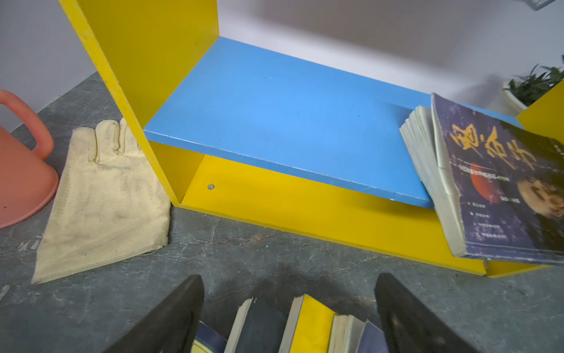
[request] If I poke the left side of the book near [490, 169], as seen in the image, does it move closer to the cream work glove?
[reply] No.
[request] One person says the cream work glove is left of the book in the camera view; another says right. Which word did the mistaken person use: left or right?
[reply] Right.
[request] Would the cream work glove have a smaller row number than the book in an image array where row 0 is the top?
[reply] No.
[request] After mirroring the image top-to-bottom, which would appear higher, the cream work glove or the book?
[reply] The cream work glove.
